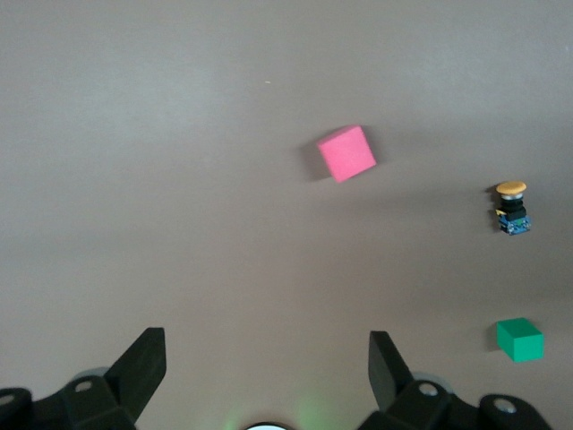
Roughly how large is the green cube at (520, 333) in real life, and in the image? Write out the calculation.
Actual size ≈ 7.3 cm
Endpoints: (520, 318), (520, 361)
Apparent size = 361 - 318 = 43 px
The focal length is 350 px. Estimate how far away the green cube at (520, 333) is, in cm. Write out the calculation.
Distance from the camera = focal length × actual size / apparent size = 350 × 7.3 / 43 = 59.4 cm
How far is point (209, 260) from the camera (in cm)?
58.7
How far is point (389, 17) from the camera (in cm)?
48.3
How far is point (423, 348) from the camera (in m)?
0.640
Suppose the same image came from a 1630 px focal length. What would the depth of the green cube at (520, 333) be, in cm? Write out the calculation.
Distance from the camera = focal length × actual size / apparent size = 1630 × 7.3 / 43 = 276.7 cm
